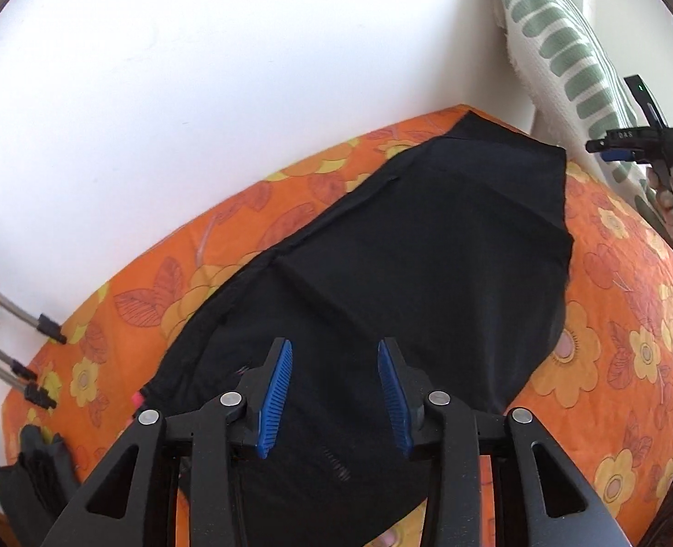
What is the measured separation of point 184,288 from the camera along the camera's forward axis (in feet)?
0.861

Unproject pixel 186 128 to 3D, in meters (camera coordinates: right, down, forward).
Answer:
(-0.165, -0.160, 0.250)

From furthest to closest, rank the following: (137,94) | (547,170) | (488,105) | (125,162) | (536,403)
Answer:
(488,105) > (547,170) > (125,162) > (137,94) > (536,403)

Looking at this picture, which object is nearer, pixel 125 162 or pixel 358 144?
pixel 125 162

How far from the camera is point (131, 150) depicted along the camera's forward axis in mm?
223

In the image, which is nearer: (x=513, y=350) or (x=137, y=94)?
(x=513, y=350)

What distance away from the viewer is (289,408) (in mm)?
171

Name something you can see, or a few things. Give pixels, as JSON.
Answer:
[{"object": "orange flowered cover", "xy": [615, 334]}, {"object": "dark garment", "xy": [33, 471]}]

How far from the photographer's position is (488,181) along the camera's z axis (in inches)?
11.35

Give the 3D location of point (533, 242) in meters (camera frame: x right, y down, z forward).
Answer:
(0.183, -0.028, 0.216)

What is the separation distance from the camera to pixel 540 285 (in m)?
0.188

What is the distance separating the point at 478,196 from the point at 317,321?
20.8 centimetres

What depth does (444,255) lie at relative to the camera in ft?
0.781

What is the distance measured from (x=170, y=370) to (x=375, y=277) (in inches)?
7.39

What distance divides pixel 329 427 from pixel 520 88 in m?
0.928

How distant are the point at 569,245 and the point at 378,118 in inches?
12.93

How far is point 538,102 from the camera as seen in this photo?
1.157 ft

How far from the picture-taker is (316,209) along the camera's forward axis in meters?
0.304
